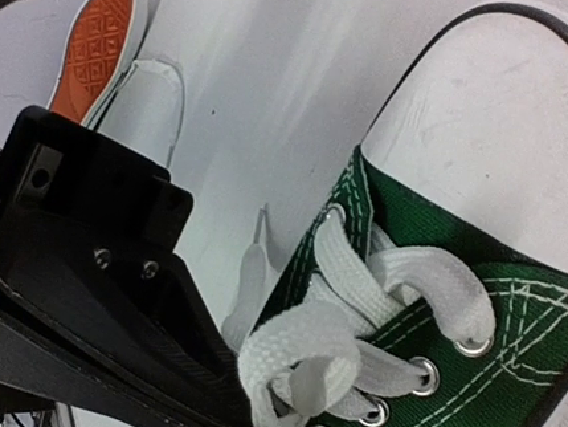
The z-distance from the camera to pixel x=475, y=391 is 9 cm.
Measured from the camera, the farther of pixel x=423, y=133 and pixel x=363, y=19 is pixel x=363, y=19.
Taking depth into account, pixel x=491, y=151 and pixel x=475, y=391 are 5 cm apart.
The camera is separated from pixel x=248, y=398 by 10 cm.
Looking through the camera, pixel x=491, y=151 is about 9 cm away.
